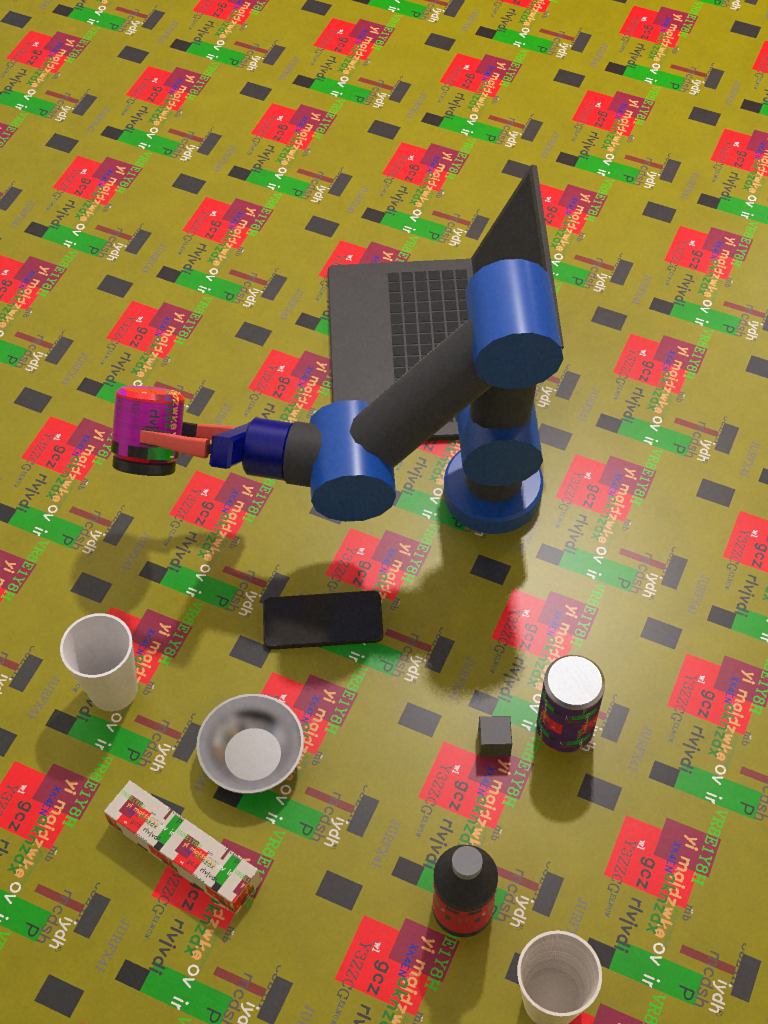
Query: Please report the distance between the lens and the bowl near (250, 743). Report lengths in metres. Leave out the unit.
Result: 1.65
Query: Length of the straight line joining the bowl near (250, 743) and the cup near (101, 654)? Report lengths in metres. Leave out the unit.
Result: 0.20
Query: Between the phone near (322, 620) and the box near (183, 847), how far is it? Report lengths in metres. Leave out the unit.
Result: 0.33
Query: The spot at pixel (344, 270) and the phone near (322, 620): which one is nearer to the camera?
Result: phone near (322, 620)
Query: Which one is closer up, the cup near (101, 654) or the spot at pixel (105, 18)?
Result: cup near (101, 654)
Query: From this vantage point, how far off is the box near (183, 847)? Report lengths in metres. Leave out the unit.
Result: 1.55
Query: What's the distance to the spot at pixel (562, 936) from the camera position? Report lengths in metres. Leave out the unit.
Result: 1.43
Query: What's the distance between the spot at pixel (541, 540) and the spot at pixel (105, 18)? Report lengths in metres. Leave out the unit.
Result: 1.20
